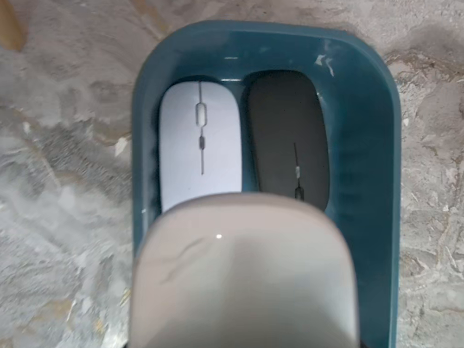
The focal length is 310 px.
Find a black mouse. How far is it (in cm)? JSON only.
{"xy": [286, 142], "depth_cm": 22.1}
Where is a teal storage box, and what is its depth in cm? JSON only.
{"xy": [384, 175], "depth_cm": 20.8}
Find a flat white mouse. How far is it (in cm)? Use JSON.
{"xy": [200, 146], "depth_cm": 20.8}
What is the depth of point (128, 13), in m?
0.221
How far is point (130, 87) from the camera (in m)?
0.224
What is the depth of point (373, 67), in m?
0.191
